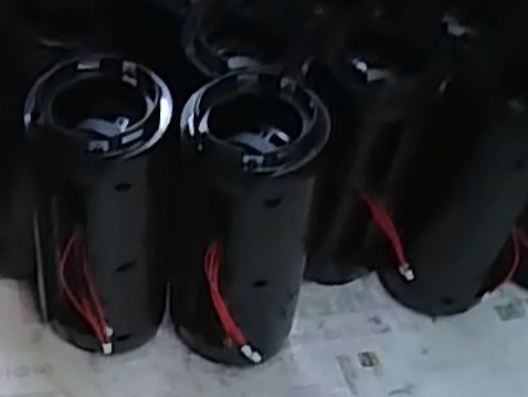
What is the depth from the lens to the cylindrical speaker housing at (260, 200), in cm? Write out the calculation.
Edges: (265, 72), (211, 360)
Real span parallel to the image plane ≈ 13.7 cm
Span in pixels = √((265 − 211)² + (360 − 72)²) = 293 px
Focal length ≈ 910 px
Depth = focal length × real span / span in pixels = 910 × 13.7 / 293 = 42.5 cm
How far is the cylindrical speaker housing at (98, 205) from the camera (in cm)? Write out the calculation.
Edges: (98, 56), (98, 352)
Real span parallel to the image plane ≈ 13.9 cm
Span in pixels = 352 − 56 = 296 px
Depth = focal length × real span / span in pixels = 910 × 13.9 / 296 = 42.7 cm
